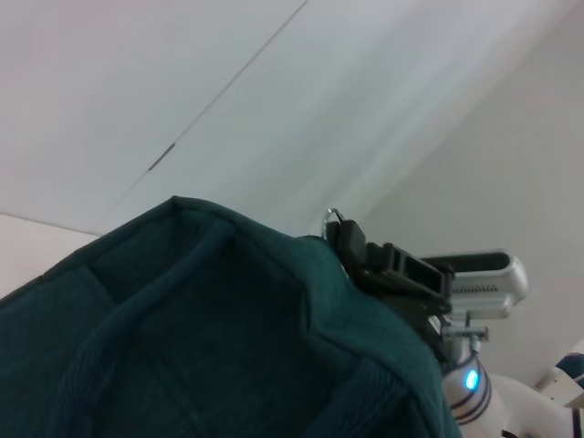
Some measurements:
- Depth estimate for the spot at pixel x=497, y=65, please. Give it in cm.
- 132.8 centimeters
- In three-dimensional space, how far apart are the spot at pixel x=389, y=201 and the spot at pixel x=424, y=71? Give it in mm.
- 571 millimeters
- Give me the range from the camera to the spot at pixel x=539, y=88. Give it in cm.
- 148.5 centimeters
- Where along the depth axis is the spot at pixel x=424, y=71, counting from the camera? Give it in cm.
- 99.9 centimeters
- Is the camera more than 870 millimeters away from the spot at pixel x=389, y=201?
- yes
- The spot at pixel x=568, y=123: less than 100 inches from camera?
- yes
